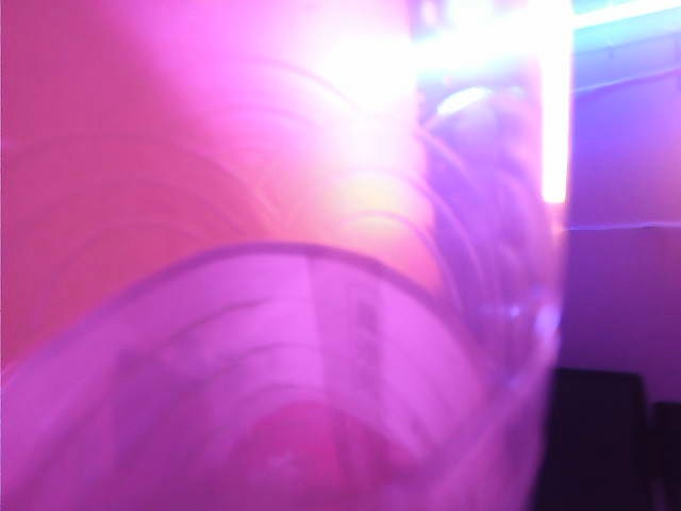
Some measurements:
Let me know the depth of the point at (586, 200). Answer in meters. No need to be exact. 1.50 meters
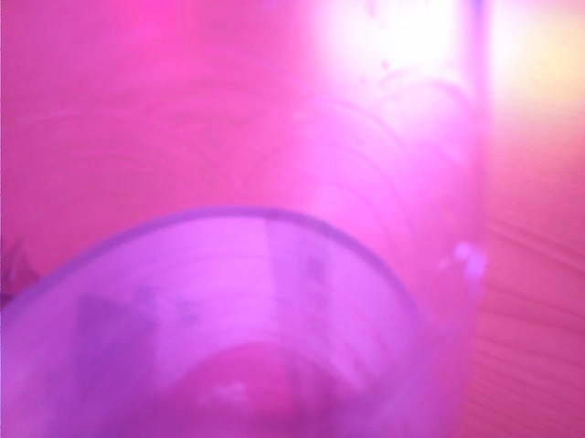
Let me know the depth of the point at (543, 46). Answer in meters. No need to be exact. 0.34 meters
